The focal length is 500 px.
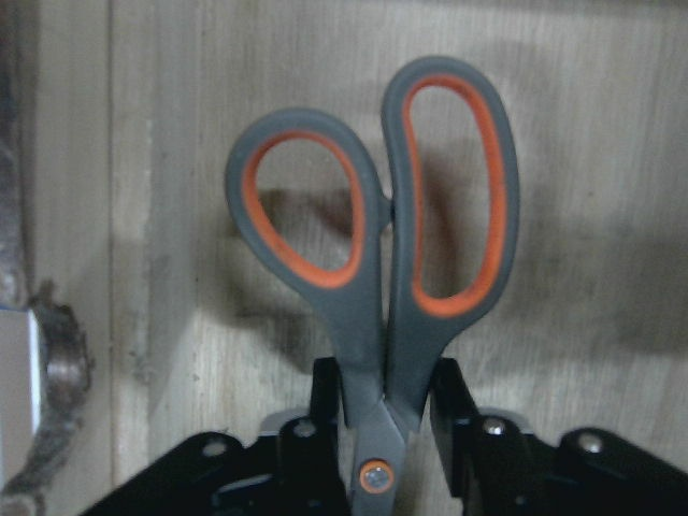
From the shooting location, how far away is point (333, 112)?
151 millimetres

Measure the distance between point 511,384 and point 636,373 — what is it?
0.044m

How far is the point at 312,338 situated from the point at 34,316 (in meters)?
0.082

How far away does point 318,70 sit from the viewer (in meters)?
0.149

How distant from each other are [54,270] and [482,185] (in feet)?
0.391

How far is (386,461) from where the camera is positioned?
14.3 centimetres

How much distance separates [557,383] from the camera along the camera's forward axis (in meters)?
0.168

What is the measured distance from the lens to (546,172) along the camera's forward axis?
157mm

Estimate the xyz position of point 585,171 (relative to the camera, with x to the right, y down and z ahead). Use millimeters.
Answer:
(75, -27, 158)

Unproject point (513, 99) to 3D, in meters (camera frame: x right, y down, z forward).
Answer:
(0.051, -0.049, 0.153)

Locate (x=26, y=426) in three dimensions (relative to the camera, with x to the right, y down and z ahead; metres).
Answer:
(-0.101, 0.053, 0.155)

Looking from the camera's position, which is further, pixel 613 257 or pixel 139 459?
pixel 613 257

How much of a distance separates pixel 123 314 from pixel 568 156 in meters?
0.137

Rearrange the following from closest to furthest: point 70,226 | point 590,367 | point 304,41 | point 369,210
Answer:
point 70,226 → point 369,210 → point 304,41 → point 590,367

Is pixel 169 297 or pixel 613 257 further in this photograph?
pixel 613 257

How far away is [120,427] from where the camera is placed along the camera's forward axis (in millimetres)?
127

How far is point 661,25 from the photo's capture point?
5.99 inches

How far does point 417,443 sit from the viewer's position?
0.558 feet

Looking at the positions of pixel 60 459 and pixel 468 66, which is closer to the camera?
pixel 60 459

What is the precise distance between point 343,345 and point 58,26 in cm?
9.4

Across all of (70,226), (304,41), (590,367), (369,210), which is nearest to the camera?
(70,226)

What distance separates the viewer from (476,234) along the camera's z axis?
160 millimetres

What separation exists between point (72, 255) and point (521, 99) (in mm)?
131
